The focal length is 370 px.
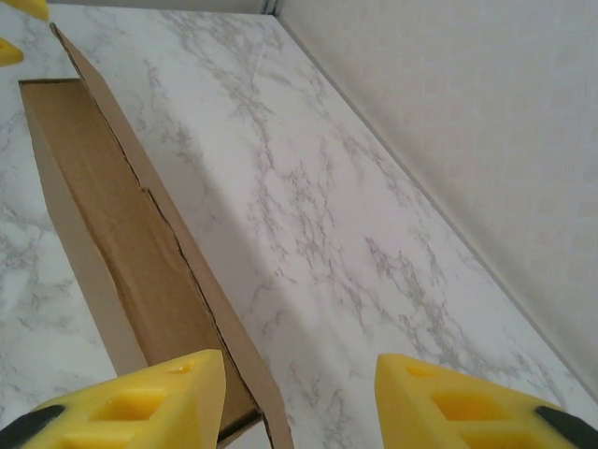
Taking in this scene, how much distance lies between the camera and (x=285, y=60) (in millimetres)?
714

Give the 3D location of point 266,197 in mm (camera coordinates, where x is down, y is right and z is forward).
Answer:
(-40, -43, 499)

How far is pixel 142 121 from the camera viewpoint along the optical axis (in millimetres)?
498

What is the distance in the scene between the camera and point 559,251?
20.17 inches

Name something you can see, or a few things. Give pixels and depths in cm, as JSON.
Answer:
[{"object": "box", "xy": [113, 215], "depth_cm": 23.0}]

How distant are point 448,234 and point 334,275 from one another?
0.239m

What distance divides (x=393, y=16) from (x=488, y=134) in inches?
10.16

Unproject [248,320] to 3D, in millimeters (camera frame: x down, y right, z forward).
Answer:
(99, -54, 392)

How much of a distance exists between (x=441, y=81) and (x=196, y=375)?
0.619m

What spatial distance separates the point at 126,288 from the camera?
20.6 centimetres

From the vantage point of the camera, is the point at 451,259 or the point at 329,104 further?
the point at 329,104

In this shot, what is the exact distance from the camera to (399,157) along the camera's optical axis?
667 millimetres

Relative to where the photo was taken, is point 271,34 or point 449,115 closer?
point 449,115

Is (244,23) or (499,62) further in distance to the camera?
(244,23)

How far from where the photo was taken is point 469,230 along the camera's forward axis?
61.0 centimetres

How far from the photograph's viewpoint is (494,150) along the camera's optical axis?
543mm

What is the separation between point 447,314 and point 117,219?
428 mm

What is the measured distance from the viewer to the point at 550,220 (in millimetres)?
509
